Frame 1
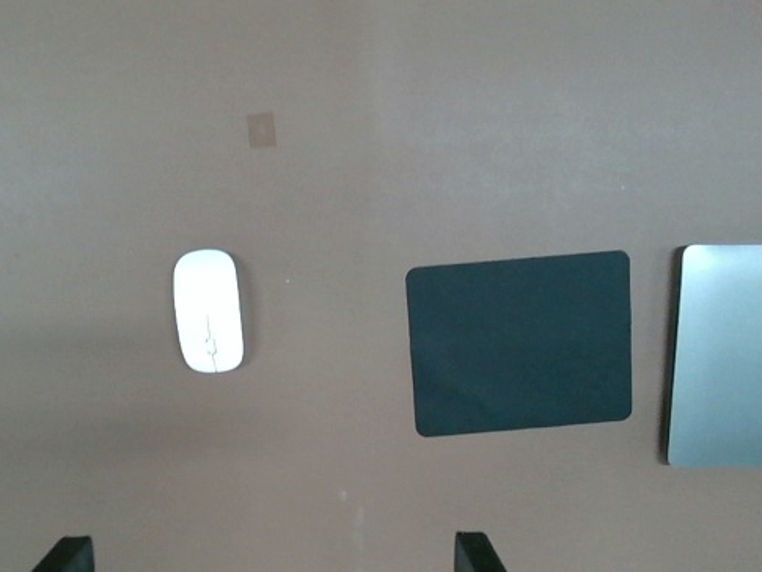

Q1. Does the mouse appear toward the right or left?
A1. left

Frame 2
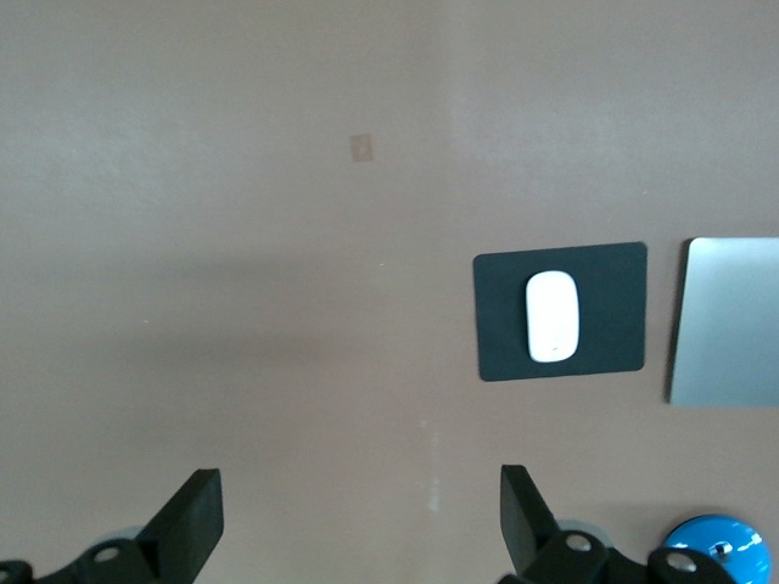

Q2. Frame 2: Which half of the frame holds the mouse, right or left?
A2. right

